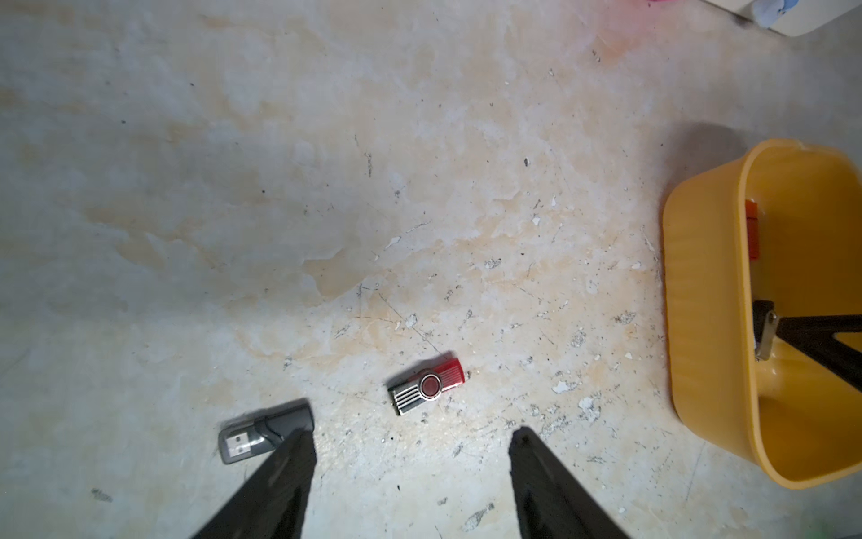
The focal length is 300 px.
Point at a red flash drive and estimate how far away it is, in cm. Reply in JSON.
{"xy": [423, 388], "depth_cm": 20.9}
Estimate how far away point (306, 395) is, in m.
0.200
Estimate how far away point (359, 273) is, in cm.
21.2
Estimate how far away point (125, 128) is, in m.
0.182
